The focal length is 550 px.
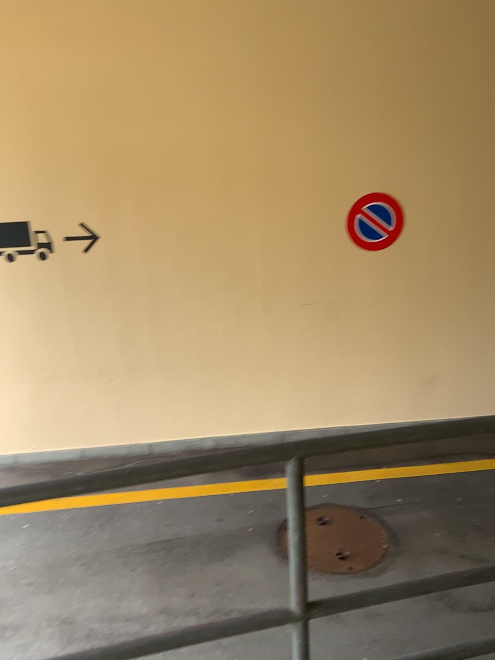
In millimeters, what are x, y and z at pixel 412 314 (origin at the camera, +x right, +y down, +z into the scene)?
(1509, -75, 4973)

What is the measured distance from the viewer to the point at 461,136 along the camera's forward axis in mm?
4590

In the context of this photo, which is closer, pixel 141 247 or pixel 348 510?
pixel 348 510

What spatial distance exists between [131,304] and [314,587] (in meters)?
2.73

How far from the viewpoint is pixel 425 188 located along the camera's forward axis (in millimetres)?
4691

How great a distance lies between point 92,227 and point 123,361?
1224mm

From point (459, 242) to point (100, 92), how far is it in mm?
3278

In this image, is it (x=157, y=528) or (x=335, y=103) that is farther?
(x=335, y=103)

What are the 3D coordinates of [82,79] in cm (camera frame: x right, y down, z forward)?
(-131, -194, 436)

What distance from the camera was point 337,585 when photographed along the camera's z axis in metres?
3.38

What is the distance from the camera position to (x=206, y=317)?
492cm

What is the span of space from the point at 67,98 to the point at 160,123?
76cm

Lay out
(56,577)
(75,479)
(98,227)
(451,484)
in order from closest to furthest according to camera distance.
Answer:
(75,479), (56,577), (451,484), (98,227)

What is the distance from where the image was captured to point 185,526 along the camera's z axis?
410cm

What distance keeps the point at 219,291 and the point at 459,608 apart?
296 centimetres

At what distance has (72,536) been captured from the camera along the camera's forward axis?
4.02m

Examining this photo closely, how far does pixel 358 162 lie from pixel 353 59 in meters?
0.80

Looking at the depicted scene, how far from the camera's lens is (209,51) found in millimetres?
4355

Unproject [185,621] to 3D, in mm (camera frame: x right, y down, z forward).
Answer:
(-346, 1700, 3115)

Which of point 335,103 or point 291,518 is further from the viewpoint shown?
point 335,103

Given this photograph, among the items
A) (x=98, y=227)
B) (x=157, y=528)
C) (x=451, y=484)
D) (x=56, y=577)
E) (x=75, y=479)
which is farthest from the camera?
(x=98, y=227)

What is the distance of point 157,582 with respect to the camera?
3.50 metres

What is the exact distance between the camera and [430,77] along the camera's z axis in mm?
4465
